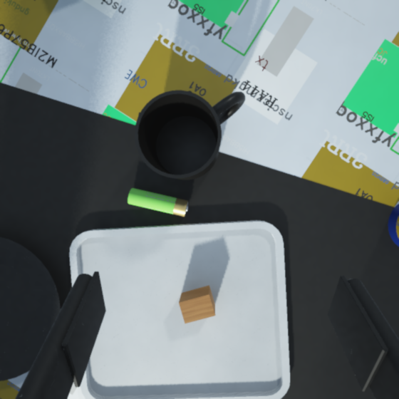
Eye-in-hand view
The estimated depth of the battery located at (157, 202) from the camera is 0.325 metres.
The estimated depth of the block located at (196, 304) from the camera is 0.315 metres.
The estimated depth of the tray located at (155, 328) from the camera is 0.348 metres.
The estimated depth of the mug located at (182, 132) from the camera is 0.335 metres.
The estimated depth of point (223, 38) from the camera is 0.332 metres.
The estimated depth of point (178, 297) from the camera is 0.345 metres.
